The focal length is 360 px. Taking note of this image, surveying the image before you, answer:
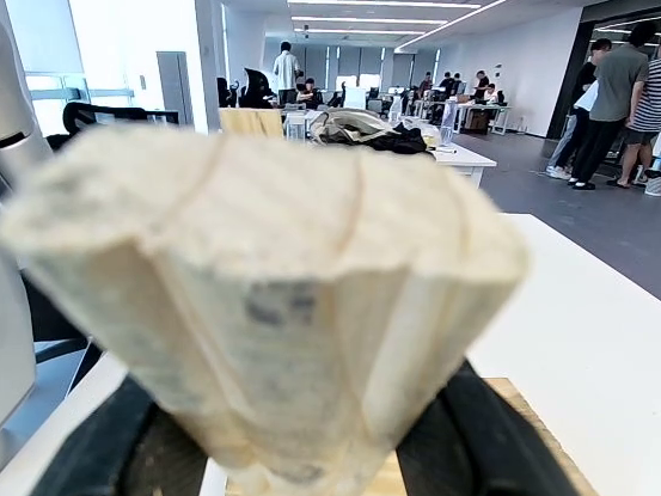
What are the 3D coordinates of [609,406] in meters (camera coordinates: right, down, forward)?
(0.239, 0.136, 0.310)

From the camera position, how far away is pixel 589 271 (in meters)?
0.546

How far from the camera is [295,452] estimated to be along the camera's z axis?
0.064 m

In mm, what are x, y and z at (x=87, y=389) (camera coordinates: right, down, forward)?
(-216, 125, 301)

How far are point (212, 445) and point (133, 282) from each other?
3.8cm

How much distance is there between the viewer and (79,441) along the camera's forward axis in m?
0.052

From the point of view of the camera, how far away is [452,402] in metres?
0.060

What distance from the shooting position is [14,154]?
34.0 centimetres

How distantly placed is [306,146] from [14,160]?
0.418 m

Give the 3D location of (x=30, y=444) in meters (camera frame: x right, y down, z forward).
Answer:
(-0.232, 0.151, 0.253)

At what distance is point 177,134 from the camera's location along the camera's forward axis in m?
0.052

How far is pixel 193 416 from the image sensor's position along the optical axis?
58 millimetres

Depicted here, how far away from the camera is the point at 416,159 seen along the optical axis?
0.059 meters

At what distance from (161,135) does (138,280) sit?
21mm

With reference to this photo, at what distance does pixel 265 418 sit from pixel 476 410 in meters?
0.035

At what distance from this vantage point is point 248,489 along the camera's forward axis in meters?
0.077
